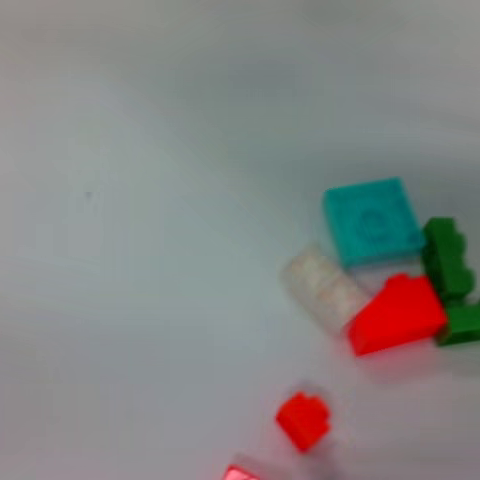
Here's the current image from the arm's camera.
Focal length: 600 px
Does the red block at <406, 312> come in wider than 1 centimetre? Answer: yes
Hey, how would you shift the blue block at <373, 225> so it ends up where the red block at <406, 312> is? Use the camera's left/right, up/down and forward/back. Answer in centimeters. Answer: 0.7 centimetres to the right, 3.2 centimetres down, 2.0 centimetres back
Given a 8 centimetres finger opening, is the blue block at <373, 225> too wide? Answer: no
